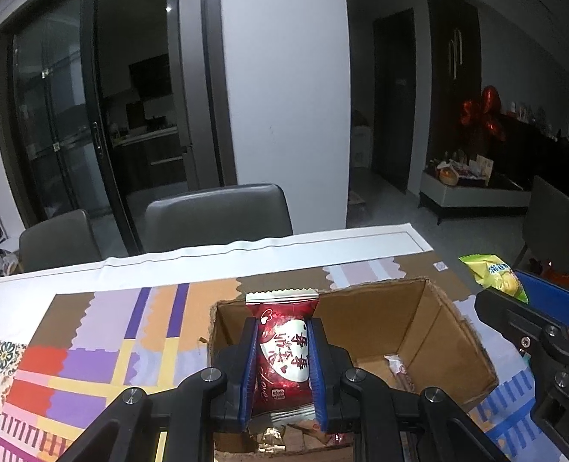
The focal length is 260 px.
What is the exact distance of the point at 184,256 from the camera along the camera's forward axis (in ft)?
1.90

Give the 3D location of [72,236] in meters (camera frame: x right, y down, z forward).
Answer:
(-0.668, -0.004, 0.633)

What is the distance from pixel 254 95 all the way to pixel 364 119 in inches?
102.46

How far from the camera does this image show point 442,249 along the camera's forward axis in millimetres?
1771

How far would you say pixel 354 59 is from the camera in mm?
2883

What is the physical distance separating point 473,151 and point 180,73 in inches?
101.85

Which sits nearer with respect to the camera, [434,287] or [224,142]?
[434,287]

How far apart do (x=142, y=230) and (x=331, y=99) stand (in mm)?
1922

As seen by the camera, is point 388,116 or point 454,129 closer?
point 454,129

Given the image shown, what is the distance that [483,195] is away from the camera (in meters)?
1.96

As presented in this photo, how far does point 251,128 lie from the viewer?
3.914 feet

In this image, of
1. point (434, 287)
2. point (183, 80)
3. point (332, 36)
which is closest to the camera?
point (434, 287)

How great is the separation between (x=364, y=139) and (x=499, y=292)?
3.55 metres

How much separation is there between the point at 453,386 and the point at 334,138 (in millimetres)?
1252

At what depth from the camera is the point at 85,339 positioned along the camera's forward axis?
0.36m

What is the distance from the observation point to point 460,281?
448 millimetres

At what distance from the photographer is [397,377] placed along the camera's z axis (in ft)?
0.93

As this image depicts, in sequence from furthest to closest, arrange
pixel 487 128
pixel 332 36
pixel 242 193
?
pixel 487 128, pixel 332 36, pixel 242 193

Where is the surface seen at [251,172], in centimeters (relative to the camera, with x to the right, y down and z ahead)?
(-16.3, -29.9, 130.3)

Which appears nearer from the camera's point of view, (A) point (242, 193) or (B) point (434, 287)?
(B) point (434, 287)

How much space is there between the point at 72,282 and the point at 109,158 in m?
0.99

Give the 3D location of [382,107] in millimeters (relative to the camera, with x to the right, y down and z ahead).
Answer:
(1213, -1567, 2874)

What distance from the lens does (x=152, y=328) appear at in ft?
1.29
